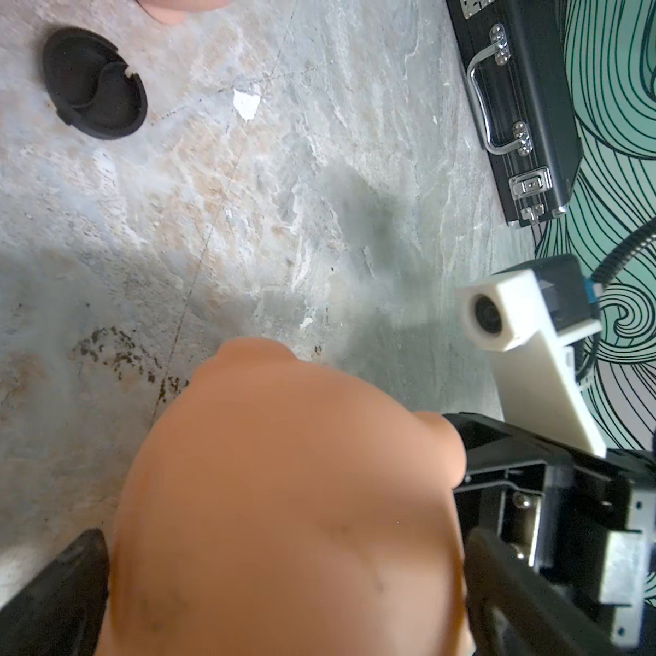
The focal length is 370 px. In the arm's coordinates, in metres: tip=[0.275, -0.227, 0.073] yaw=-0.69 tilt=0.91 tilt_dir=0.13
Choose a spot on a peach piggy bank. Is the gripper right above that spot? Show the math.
Peach piggy bank: at (286, 543)
Going straight down, the gripper lands at: (280, 543)
Error right in the image ≈ -0.014 m
Error up in the image ≈ 0.007 m
Image right, in the arm's axes = (cos(yaw), sin(yaw)) = (cos(-0.69), sin(-0.69)) = (0.771, -0.637)
Image up, in the arm's axes = (-sin(yaw), cos(yaw)) = (0.637, 0.771)
Move = error right × image right + error up × image up = -0.014 × (0.771, -0.637) + 0.007 × (0.637, 0.771) = (-0.006, 0.014) m
Goal = tip + move = (0.275, -0.227) + (-0.006, 0.014) = (0.269, -0.213) m
Distance to move = √((-0.006)² + 0.014²) = 0.015 m
Lined up (within 0.02 m)? 0.015 < 0.02, so yes
